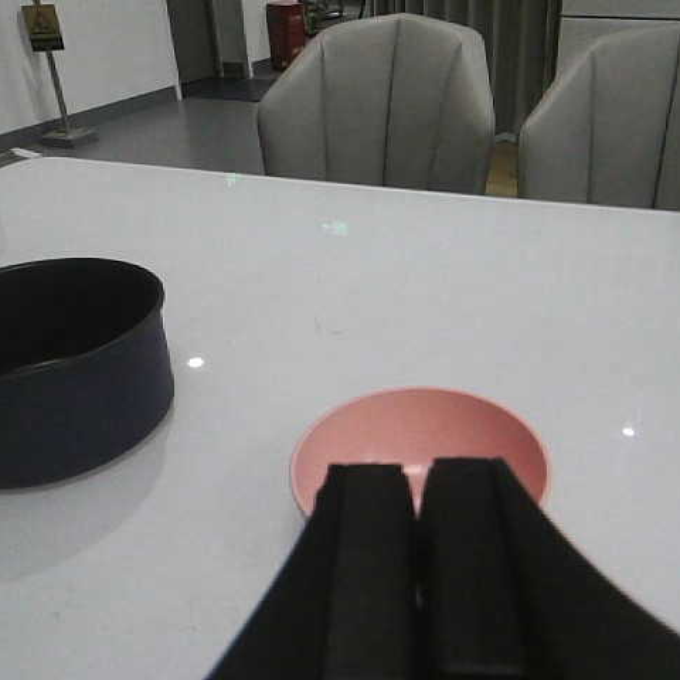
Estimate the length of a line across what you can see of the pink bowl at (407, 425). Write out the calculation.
Real size ≈ 13.9 cm
Opposite edges: (293, 454), (540, 441)
Size in the image = √((540 - 293)² + (454 - 441)²) = 247 px
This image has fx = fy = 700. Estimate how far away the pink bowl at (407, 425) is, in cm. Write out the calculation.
Depth = focal length · real size / size in the image = 700 · 13.9 / 247 = 39.4 cm
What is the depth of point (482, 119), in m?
1.253
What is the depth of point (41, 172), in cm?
103.0
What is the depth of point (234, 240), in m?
0.792
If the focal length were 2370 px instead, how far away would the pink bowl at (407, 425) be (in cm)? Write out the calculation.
Depth = focal length · real size / size in the image = 2370 · 13.9 / 247 = 133.4 cm
